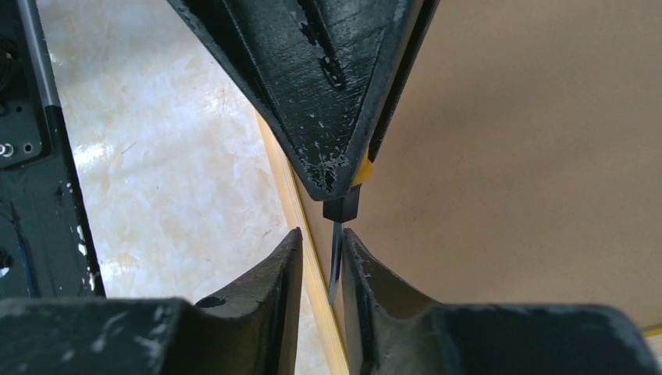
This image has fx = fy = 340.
The camera sees the point at [238, 290] at a depth of 81 millimeters.
The camera sees the point at [539, 297] at a depth of 264 millimeters.
The camera sees the point at [528, 51] at a depth of 276 millimeters.
The camera sees the point at [496, 216] at a depth of 270 millimeters.
